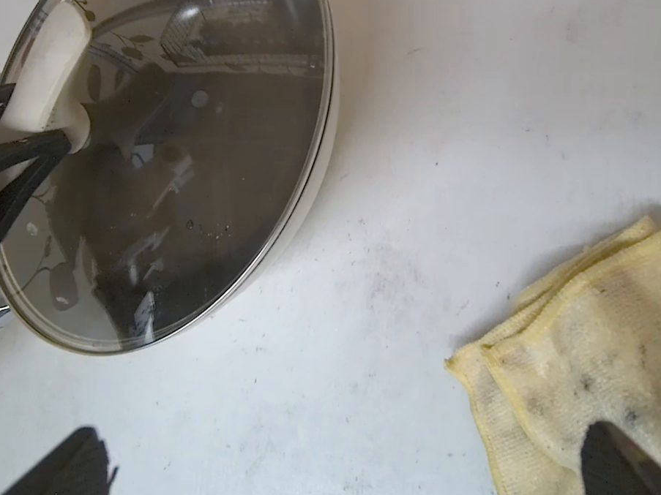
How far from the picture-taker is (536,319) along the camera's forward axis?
27.6 centimetres

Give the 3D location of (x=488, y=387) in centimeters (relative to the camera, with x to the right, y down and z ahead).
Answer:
(9.0, 7.1, 29.1)

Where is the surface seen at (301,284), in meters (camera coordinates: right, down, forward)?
(-0.021, 0.023, 0.362)

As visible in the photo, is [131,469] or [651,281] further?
[131,469]

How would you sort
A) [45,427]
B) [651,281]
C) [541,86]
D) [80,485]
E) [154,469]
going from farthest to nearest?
[45,427], [154,469], [541,86], [651,281], [80,485]

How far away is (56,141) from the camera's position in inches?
12.27

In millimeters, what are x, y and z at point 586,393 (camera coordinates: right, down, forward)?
(129, 67, 260)

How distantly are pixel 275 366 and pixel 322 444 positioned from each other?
2.25 inches

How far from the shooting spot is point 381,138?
349mm

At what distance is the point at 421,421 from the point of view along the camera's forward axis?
315mm

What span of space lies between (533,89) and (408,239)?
0.398 feet

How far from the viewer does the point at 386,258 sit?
0.34 m

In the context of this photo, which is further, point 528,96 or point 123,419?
point 123,419

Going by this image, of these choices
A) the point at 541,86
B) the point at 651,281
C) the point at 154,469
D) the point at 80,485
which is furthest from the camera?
the point at 154,469

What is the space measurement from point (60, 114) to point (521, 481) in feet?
1.13

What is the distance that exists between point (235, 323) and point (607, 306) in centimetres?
24.8

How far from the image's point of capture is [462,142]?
1.062ft

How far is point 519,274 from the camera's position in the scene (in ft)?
0.98

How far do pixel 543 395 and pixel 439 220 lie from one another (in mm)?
111

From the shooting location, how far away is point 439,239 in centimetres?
32.3

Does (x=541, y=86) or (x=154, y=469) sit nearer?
(x=541, y=86)

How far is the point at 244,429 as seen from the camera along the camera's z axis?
0.37 metres

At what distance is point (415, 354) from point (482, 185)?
0.357ft
